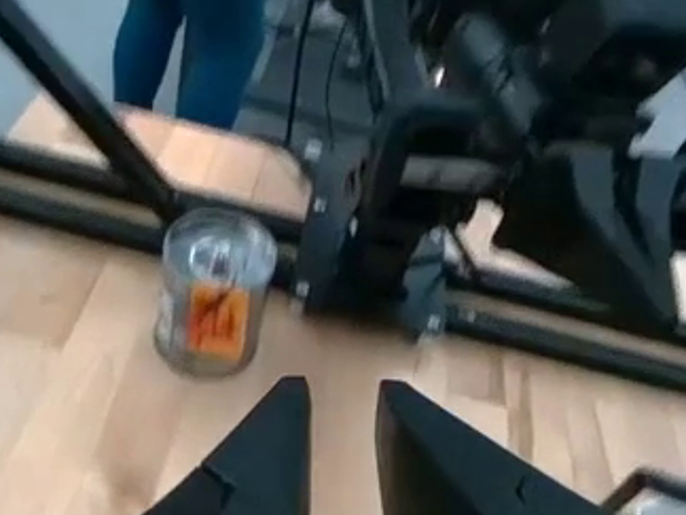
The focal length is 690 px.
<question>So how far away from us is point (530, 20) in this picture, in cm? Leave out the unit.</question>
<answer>36.5</answer>
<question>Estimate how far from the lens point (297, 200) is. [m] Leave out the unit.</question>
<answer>0.630</answer>
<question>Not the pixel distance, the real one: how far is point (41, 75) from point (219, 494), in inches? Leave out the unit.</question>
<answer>17.5</answer>
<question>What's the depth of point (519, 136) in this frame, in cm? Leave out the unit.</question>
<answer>30.3</answer>
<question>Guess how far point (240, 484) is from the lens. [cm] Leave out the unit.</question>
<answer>6.9</answer>
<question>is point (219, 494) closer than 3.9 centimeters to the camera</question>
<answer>no</answer>
